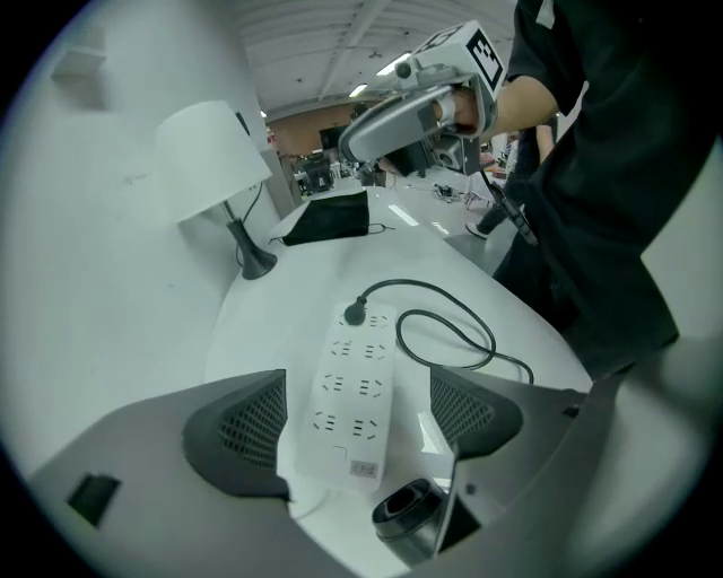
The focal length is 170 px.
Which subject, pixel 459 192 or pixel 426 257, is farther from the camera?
pixel 459 192

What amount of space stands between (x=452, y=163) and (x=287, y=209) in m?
1.174

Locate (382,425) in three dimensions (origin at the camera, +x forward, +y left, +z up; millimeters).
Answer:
(142, -20, -136)

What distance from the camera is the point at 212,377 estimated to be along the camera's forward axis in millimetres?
214

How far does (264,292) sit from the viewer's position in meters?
0.330

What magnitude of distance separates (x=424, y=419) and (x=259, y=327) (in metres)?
0.288

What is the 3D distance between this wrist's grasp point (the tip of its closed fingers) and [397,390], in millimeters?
107

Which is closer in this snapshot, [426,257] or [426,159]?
[426,159]

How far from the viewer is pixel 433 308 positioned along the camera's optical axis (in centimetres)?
25.3

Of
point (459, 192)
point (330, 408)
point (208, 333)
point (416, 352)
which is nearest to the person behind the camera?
point (330, 408)

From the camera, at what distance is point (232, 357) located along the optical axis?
0.238 metres

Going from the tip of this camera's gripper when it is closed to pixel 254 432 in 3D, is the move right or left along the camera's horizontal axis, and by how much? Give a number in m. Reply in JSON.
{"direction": "left", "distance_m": 0.051}

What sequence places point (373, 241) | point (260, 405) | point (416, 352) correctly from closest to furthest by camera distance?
point (260, 405) < point (416, 352) < point (373, 241)

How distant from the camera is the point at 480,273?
285mm

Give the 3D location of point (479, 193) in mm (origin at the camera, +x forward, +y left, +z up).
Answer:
(1862, -1595, 1294)

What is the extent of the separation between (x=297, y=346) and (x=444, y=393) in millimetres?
222

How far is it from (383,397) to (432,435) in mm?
73

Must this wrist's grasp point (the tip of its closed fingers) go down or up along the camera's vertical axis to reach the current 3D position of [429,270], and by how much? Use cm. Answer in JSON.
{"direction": "up", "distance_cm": 8.8}

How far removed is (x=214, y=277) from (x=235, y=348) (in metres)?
0.193

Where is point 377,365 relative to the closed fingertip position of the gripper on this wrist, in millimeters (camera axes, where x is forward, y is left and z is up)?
(75, -10, -34)

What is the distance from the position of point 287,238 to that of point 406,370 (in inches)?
16.82

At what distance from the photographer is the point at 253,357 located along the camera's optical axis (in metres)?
0.236

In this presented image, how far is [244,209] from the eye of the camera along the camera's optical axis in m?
0.530

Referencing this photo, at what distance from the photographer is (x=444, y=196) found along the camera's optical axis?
100.05 inches

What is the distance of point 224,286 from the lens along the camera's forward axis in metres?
0.352

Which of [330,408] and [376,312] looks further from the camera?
[376,312]

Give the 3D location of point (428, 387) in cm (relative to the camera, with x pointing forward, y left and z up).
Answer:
(18.1, -8.1, -12.0)
